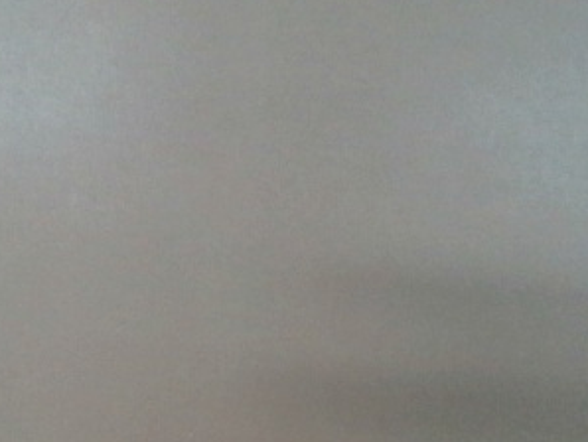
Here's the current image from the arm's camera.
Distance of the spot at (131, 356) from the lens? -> 59.7 cm
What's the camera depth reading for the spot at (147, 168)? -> 59.1 cm
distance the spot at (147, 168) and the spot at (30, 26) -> 13.8 cm
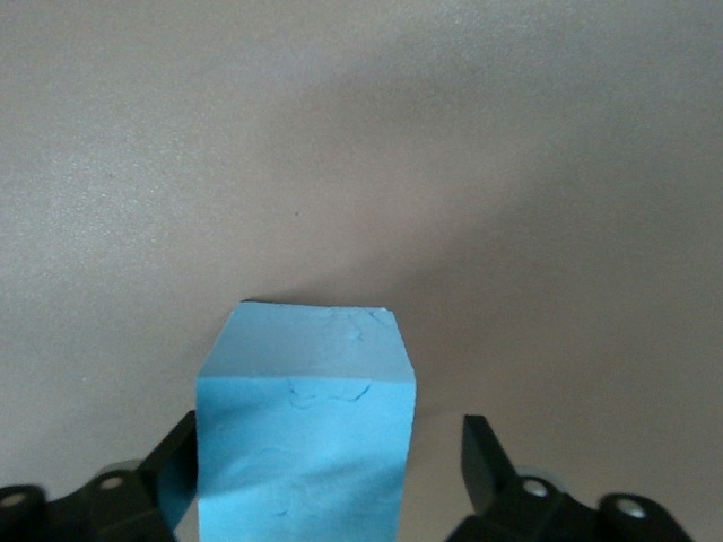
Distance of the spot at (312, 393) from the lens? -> 11.9 cm
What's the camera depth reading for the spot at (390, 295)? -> 17.5 cm
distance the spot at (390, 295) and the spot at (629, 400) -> 12.2 cm
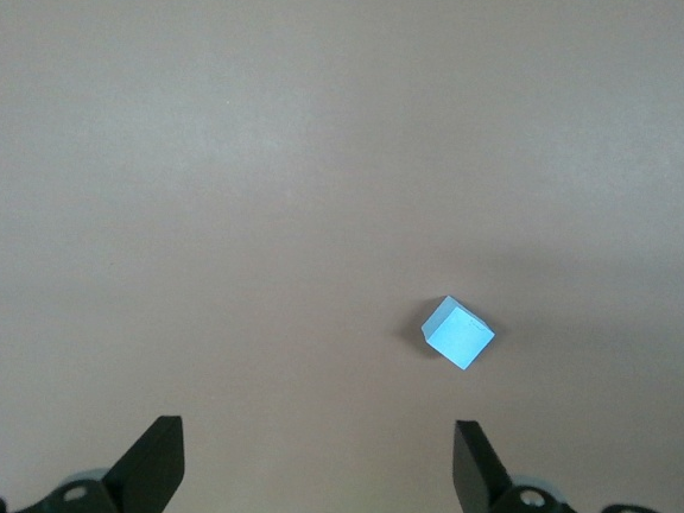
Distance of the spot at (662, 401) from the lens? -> 62.1 cm
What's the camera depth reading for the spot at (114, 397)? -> 66.6 cm
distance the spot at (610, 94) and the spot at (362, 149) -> 31.6 cm
